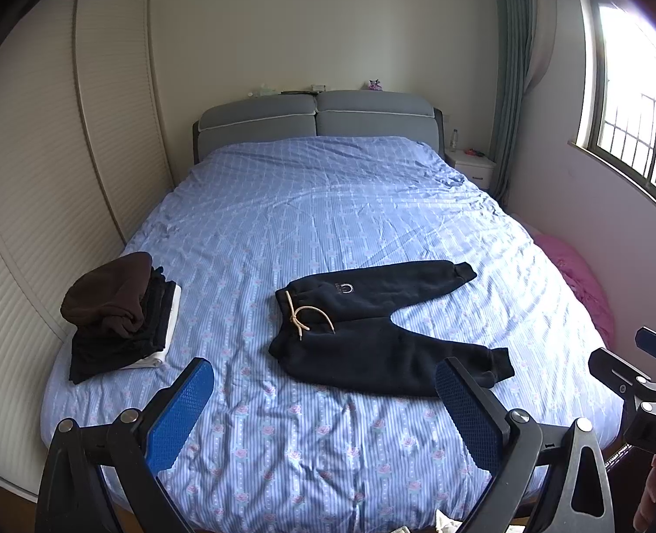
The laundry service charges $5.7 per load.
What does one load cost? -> $5.7
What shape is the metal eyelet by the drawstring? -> Round, like a small ring
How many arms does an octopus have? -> Eight
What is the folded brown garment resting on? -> Other folded clothes
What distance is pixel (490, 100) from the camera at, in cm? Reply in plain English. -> Approximately 179.7cm.
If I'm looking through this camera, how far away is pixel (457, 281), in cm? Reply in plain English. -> Looks like 66.6cm.
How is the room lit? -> It is lit by daylight, with the window at the right looking very bright.
